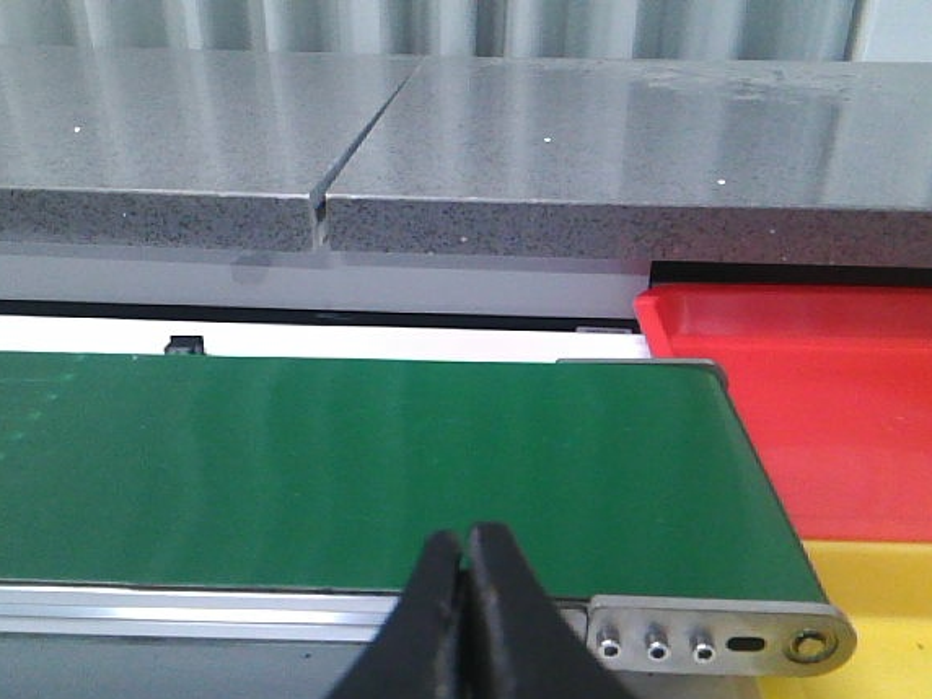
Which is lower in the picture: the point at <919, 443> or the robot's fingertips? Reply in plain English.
In the picture, the robot's fingertips appear lower than the point at <919, 443>.

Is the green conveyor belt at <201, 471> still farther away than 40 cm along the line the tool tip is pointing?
nope

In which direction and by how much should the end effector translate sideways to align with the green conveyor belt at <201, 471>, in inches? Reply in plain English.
The sideways correction needed to align the end effector with the green conveyor belt at <201, 471> is 4.0 in left.

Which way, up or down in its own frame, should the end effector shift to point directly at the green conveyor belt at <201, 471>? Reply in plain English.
For pointing at the green conveyor belt at <201, 471>, the required vertical shift in the gripper's frame is down.

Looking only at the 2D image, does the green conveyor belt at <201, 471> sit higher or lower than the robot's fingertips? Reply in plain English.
The green conveyor belt at <201, 471> is higher in the 2D image.

